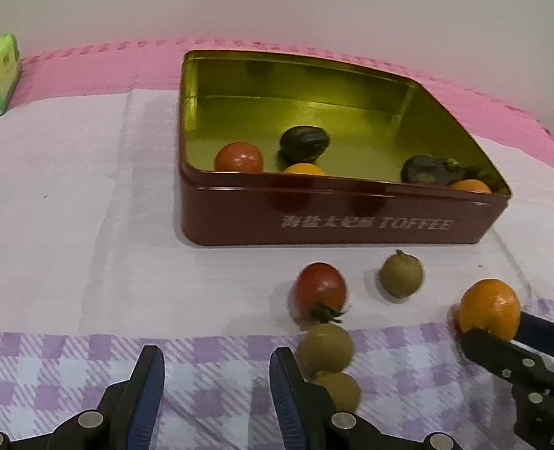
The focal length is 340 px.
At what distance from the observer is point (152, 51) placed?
0.362 m

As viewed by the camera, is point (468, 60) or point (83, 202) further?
point (468, 60)

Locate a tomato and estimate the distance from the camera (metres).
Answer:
(238, 157), 0.202 metres

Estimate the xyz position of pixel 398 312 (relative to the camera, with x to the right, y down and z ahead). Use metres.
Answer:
(0.072, 0.048, 0.182)

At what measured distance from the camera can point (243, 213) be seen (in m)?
0.171

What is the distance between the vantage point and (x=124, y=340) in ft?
0.455

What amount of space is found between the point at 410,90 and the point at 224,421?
1.116ft

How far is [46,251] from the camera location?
0.526ft

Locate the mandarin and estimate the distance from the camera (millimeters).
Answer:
[489, 308], 157 millimeters

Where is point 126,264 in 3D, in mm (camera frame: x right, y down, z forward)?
(-80, 20, 167)

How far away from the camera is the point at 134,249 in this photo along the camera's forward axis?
174mm

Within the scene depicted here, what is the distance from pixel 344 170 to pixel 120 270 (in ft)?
0.582

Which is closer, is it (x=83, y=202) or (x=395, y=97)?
(x=83, y=202)

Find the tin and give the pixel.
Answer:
[335, 220]

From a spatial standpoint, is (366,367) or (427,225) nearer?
(366,367)

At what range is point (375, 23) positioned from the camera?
0.423 meters

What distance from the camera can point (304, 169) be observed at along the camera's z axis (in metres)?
0.194

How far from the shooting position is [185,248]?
0.181 meters

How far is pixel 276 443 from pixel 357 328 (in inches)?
2.90

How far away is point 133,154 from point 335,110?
0.199m
